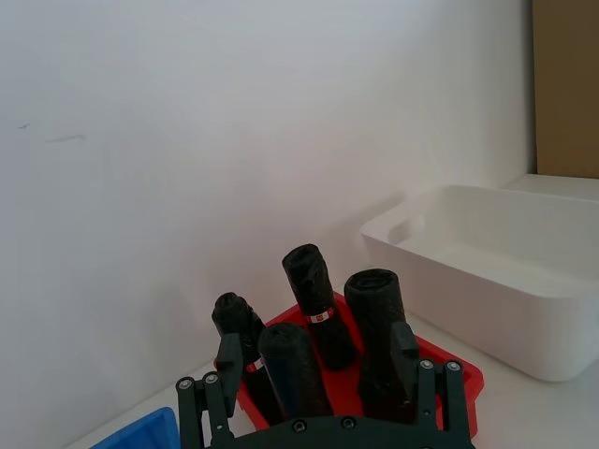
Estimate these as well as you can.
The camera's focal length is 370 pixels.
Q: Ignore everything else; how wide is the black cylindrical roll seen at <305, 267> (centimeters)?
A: About 3.8 centimeters, judging by the image.
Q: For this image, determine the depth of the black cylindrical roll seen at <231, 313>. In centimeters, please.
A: Somewhere near 35.3 centimeters.
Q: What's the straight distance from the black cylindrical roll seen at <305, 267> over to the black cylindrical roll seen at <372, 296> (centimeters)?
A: Approximately 9.9 centimeters.
